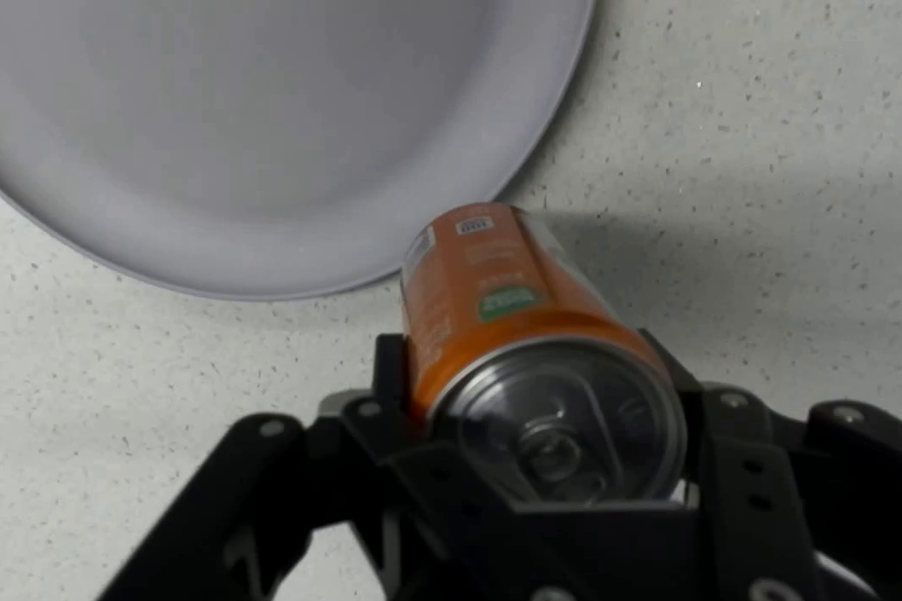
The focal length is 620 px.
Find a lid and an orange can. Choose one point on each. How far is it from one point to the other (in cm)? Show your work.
Lid: pixel (561, 416), depth ≈ 12.7 cm
Orange can: pixel (539, 380), depth ≈ 12.5 cm
Gap across the image ≈ 0.9 cm
Depth gap = 12.7 - 12.5 = 0.2 cm
Straight-line distance = √(gap across the image² + depth gap²) = √(0.9² + 0.2²) = 0.9 cm
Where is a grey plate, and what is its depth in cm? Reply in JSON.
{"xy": [235, 139], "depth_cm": 25.4}
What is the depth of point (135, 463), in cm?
33.4
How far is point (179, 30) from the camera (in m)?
0.238
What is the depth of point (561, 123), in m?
0.250
